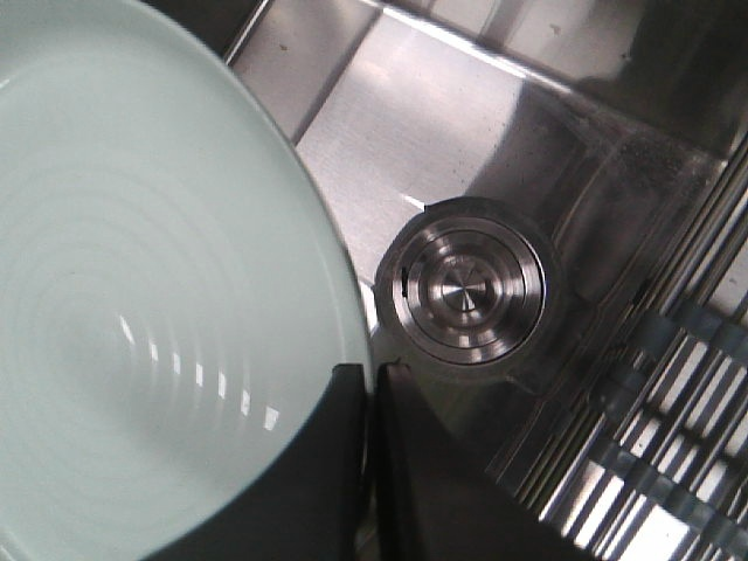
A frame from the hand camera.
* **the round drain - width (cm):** 12.1
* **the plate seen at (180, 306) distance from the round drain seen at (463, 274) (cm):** 30.2
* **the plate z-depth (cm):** 14.7
